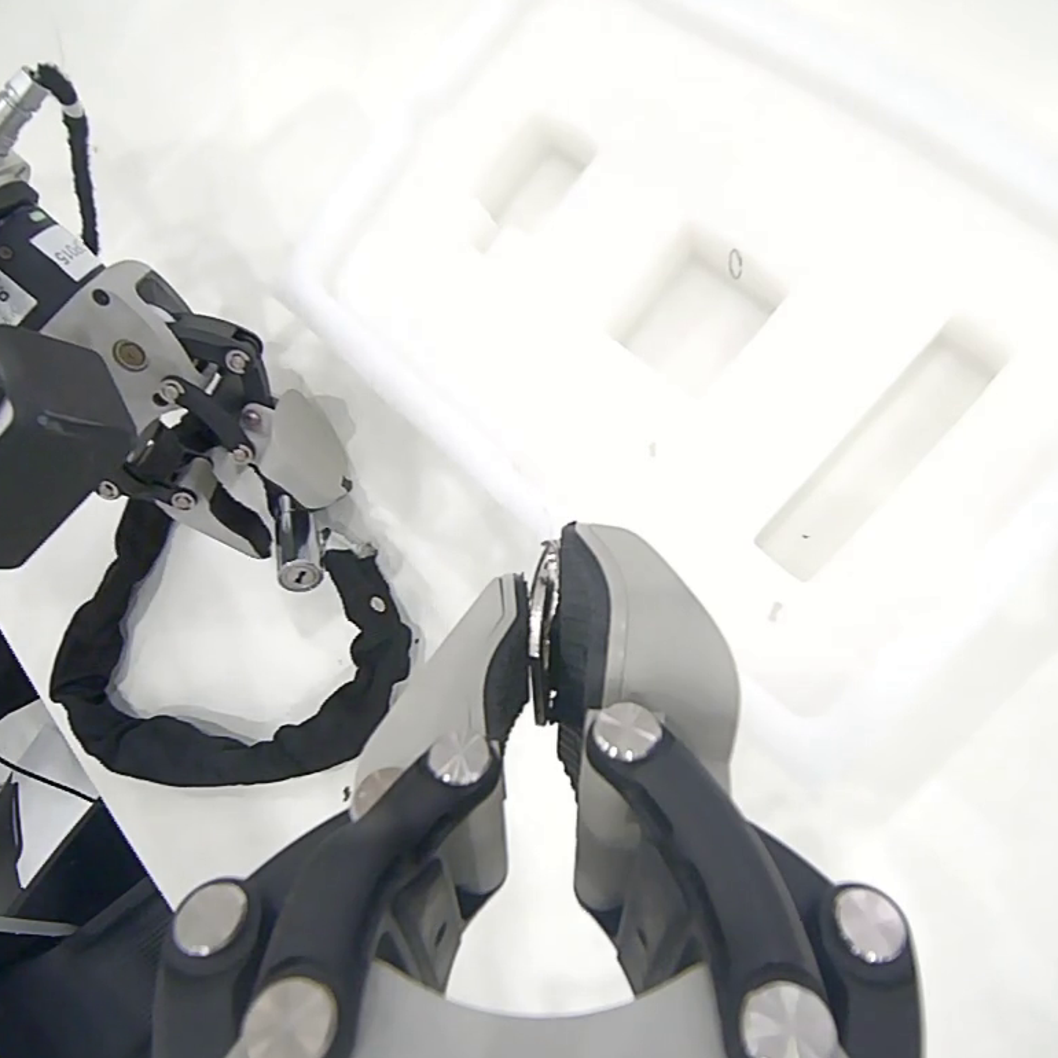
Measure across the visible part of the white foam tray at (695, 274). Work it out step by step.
Physical size ≈ 19.1 cm
Edges: (571, 518), (927, 84)
Apparent size = √((927 - 571)² + (518 - 84)²) = 561 px
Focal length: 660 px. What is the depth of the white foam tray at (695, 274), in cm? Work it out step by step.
Distance from the camera = focal length × physical size / apparent size = 660 × 19.1 / 561 = 22.5 cm
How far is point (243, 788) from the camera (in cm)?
32.7
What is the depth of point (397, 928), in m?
0.07
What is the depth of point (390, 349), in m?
0.27
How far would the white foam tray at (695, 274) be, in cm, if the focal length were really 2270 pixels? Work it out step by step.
Distance from the camera = focal length × physical size / apparent size = 2270 × 19.1 / 561 = 77.3 cm
